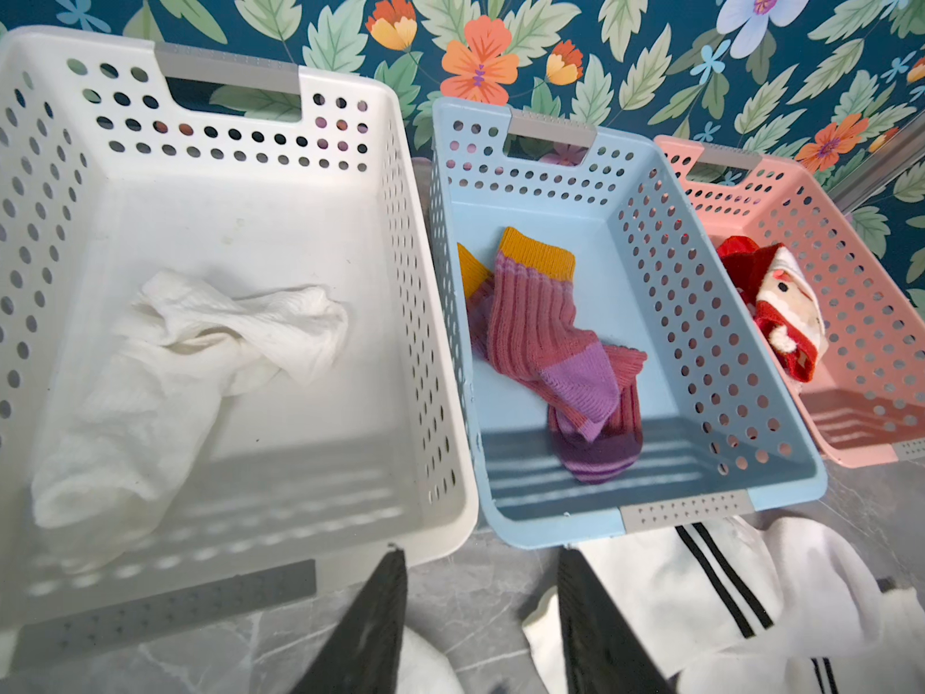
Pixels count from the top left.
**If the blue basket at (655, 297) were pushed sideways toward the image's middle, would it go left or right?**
left

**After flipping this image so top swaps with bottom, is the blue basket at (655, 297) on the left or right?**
right

